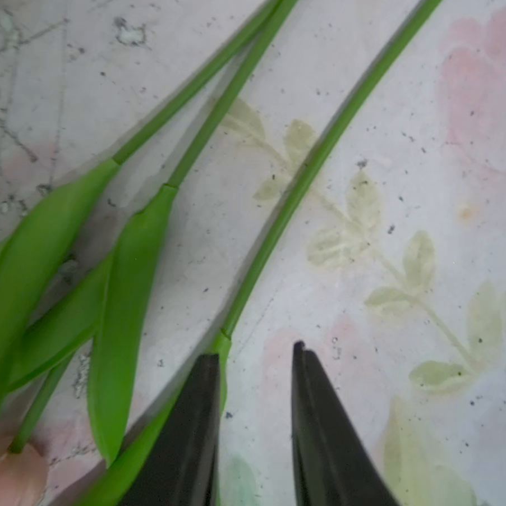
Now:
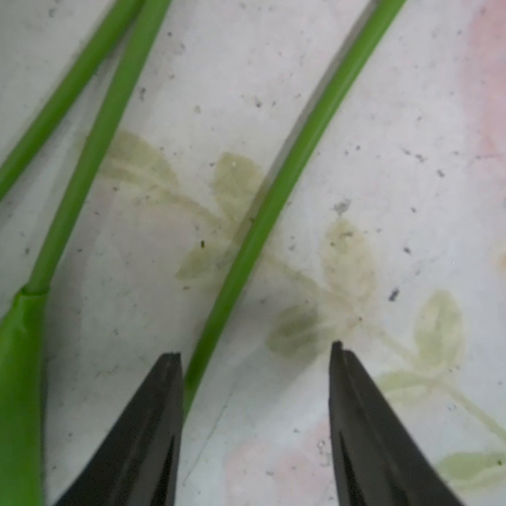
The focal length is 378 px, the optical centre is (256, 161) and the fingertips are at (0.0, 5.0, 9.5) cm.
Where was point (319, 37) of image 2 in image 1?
[357, 59]
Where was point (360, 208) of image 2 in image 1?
[373, 166]
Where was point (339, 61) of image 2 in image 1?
[367, 74]
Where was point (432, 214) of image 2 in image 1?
[418, 176]
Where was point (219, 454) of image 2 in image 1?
[262, 338]
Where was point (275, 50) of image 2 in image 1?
[331, 63]
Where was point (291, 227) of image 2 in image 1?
[330, 173]
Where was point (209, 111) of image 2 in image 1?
[289, 93]
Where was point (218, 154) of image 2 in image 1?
[291, 120]
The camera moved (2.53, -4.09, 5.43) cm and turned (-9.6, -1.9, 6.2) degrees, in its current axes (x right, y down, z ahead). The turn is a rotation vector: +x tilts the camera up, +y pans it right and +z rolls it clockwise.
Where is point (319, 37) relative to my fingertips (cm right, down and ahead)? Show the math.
Same point in image 1: (357, 59)
Lens distortion: small
Without the rotation = (357, 59) rotated by (9.6, 1.9, -6.2) degrees = (362, -26)
Parallax in y = -26 − 37 = -63 px
Pixels from centre = -26 − 161 = -187 px
Depth = (focal length × move down − pixels from centre × move ahead) ÷ parallax = (378 × (-4.09) − (-187) × 5.43) ÷ (-63) = (-1546.02 − (-1015.41)) ÷ (-63) = -530.61 ÷ (-63) = 8.4 cm
Right of the camera ≈ 1.4 cm
Down from the camera ≈ -2.6 cm
From the fingertips = (right, down, depth) − fingertips = (1.4, -2.6, 8.4) − (0.0, 5.0, 9.5) = (1.4, -7.6, -1.1) cm
Would closing now pinch that exact spot? no
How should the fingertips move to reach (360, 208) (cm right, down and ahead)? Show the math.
Same point in image 1: (373, 166)
Lens distortion: small
Without the rotation = (373, 166) rotated by (9.6, 1.9, -6.2) degrees = (385, 88)
Parallax in y = 88 − 208 = -120 px
Pixels from centre = 88 − 161 = -73 px
Depth = (focal length × move down − pixels from centre × move ahead) ÷ parallax = (378 × (-4.09) − (-73) × 5.43) ÷ (-120) = (-1546.02 − (-396.39)) ÷ (-120) = -1149.63 ÷ (-120) = 9.6 cm
Right of the camera = (x − centre x) × depth ÷ focal length = (360 − 256) × 9.6 ÷ 378 = 2.6 cm
Down from the camera = (y − centre y) × depth ÷ focal length = (208 − 161) × 9.6 ÷ 378 = 1.2 cm
From the fingertips = (right, down, depth) − fingertips = (2.6, 1.2, 9.6) − (0.0, 5.0, 9.5) = (2.6, -3.8, 0.1) cm
Would closing now pinch that exact spot? no
